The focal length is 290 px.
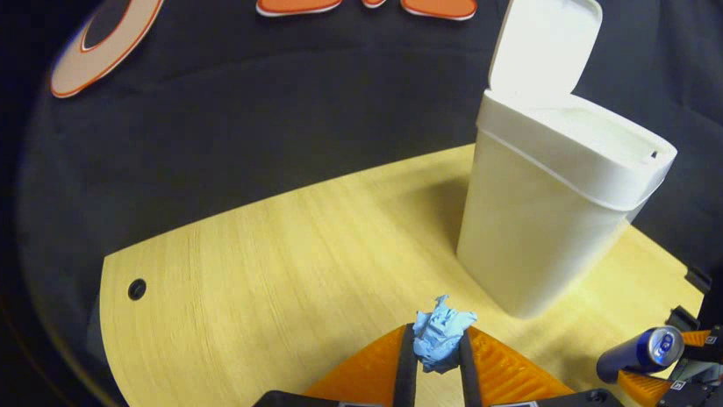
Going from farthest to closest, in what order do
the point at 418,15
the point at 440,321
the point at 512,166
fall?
the point at 418,15
the point at 512,166
the point at 440,321

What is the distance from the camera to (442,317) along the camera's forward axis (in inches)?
5.17

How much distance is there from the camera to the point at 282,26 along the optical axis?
27.9cm

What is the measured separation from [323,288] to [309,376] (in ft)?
0.446

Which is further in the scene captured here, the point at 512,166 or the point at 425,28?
the point at 425,28

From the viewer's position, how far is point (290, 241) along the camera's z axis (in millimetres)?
421

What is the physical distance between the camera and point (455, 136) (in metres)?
0.562

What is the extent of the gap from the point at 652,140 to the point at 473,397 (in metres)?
0.343

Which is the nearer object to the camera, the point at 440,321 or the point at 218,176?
the point at 440,321

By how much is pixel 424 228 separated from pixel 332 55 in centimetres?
33.0

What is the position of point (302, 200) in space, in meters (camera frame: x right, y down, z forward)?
(-0.105, -0.006, 0.488)

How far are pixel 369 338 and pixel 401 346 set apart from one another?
219mm

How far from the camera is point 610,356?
162 mm

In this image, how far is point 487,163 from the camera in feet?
0.799

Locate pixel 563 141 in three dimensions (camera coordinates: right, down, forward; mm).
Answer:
(133, -50, 149)

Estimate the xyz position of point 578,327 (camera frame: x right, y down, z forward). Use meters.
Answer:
(0.292, 0.206, 0.271)

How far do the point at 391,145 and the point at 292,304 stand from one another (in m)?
0.357

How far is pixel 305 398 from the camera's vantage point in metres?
0.068

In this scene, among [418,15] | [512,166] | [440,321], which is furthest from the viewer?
[418,15]

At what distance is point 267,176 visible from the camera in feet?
1.485

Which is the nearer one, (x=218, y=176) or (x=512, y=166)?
(x=512, y=166)

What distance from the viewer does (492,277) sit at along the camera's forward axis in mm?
308

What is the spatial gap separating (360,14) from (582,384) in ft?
2.070
